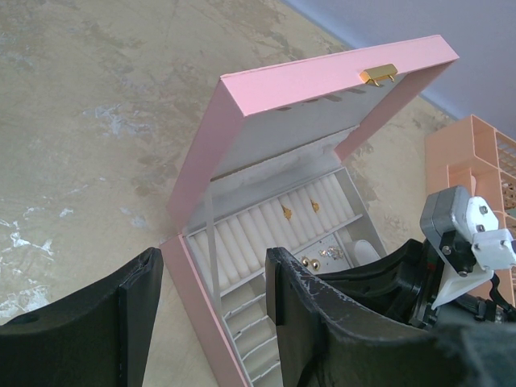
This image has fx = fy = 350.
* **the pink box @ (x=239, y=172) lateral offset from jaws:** Right by 11 mm.
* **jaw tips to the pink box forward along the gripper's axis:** 138 mm.
